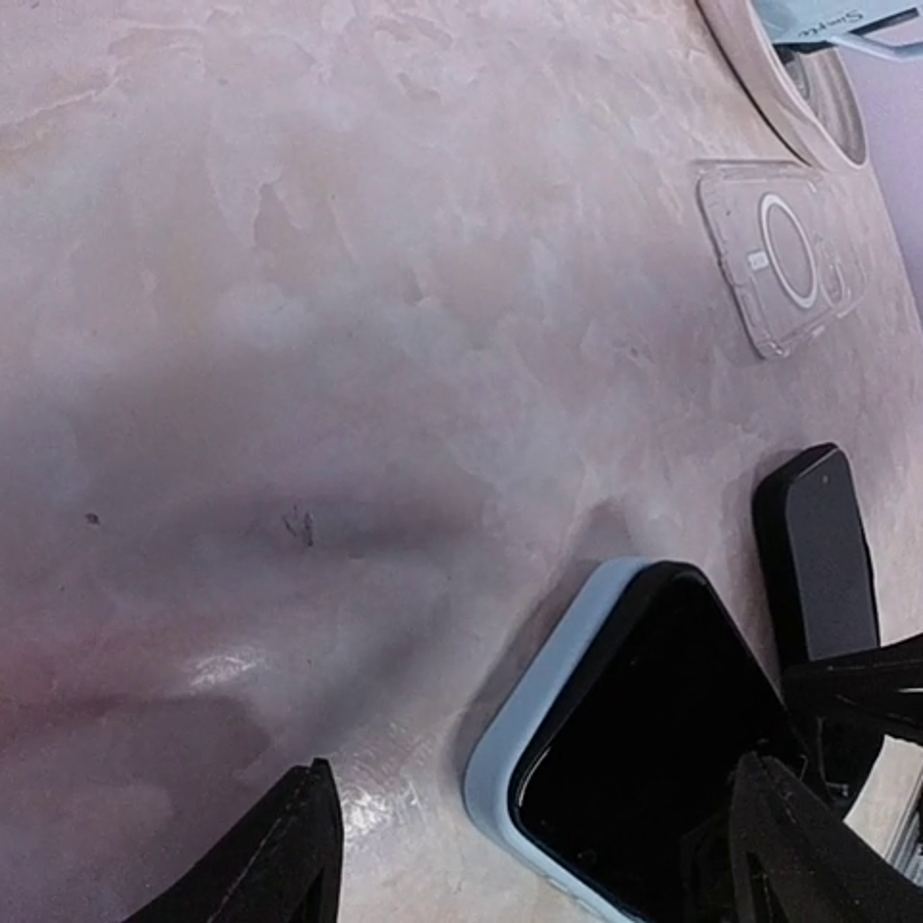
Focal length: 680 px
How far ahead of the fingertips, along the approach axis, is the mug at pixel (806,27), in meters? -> 0.267 meters or so.
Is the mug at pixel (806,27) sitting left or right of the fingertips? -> From what I can see, right.
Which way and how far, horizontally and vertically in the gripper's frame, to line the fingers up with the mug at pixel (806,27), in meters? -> It's 0.137 meters right and 0.161 meters up in the gripper's frame.
